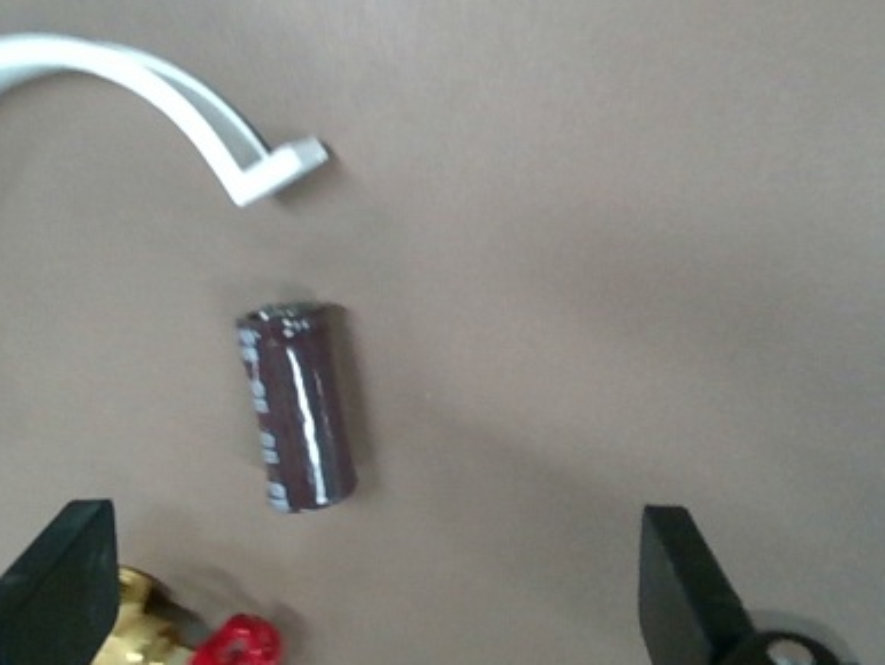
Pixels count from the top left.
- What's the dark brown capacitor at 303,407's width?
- ~2.7 cm
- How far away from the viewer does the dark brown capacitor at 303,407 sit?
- ~28.0 cm
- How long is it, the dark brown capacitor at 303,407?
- ~6.6 cm
